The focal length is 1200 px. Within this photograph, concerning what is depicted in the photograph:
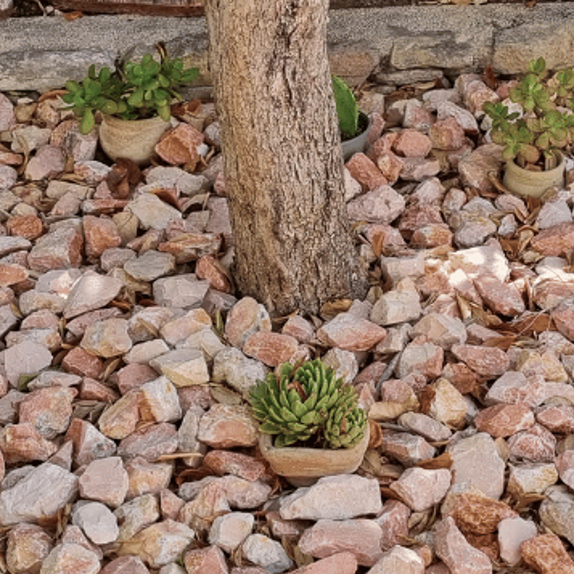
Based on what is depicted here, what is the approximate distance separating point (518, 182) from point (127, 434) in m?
1.50

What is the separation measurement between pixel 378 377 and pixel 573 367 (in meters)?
0.49

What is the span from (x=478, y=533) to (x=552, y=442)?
1.05ft

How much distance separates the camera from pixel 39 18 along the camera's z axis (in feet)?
14.1

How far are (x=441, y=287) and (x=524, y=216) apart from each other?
478 mm

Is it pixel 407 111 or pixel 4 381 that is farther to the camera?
pixel 407 111

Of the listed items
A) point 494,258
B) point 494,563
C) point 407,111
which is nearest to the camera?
point 494,563

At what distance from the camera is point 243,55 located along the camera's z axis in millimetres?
2789

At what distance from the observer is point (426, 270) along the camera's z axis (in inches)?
131

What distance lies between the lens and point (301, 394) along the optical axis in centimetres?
269

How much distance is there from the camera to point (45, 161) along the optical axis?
12.6ft

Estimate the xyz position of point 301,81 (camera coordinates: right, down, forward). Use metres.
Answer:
(0.03, -0.49, 2.86)

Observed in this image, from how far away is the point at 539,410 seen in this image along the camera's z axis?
114 inches

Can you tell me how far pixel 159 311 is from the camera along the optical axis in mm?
3141

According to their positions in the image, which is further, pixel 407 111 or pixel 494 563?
pixel 407 111

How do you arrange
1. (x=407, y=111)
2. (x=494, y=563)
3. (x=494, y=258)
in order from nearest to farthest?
(x=494, y=563) < (x=494, y=258) < (x=407, y=111)

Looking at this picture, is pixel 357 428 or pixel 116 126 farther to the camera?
pixel 116 126

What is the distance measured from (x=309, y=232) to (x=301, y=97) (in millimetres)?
373

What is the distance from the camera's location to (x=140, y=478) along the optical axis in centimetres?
273

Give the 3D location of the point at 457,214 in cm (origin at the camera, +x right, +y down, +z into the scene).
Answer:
(51, -22, 357)

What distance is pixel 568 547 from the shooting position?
8.65 feet

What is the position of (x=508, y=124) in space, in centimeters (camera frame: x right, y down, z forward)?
(67, -49, 360)
